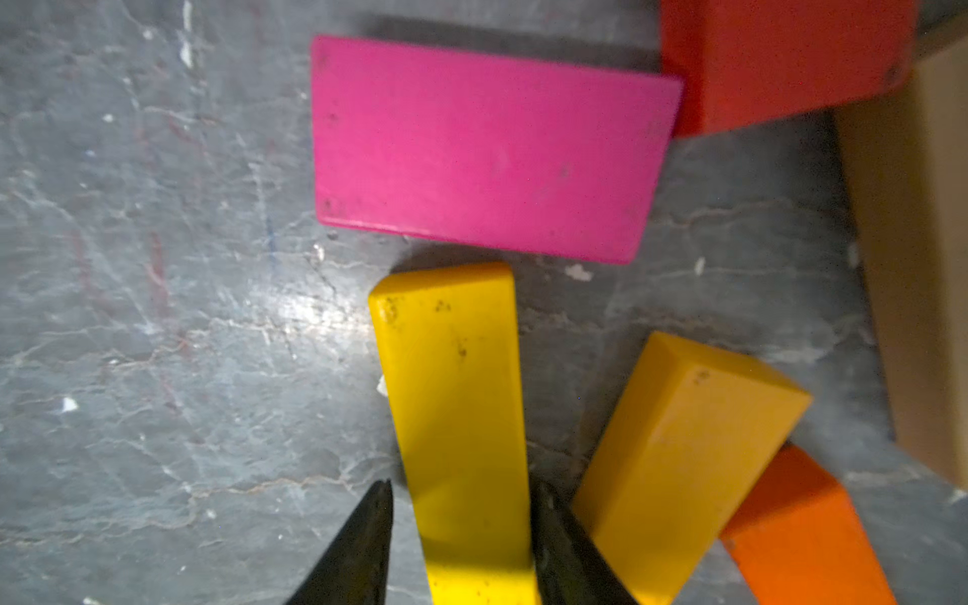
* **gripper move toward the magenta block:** right 0.2 cm, up 8.4 cm, forward 0.3 cm
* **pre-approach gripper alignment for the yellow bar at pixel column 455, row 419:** left 0.4 cm, up 3.2 cm
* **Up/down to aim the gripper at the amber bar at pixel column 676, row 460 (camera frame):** up
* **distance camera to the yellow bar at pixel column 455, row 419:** 7.6 cm
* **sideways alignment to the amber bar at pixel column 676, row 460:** right 4.6 cm
